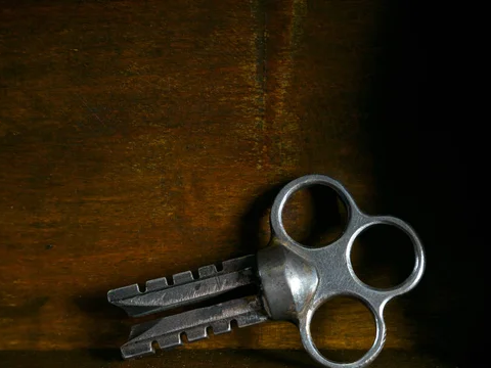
How wide does the hand have to open to take the key shaft seen at (184, 287)?
0.008 m
Can you estimate how long the key shaft seen at (184, 287) is?
a: 0.075 m
b: 0.037 m
b
the depth at the key shaft seen at (184, 287)?
a: 0.129 m
b: 0.242 m
b
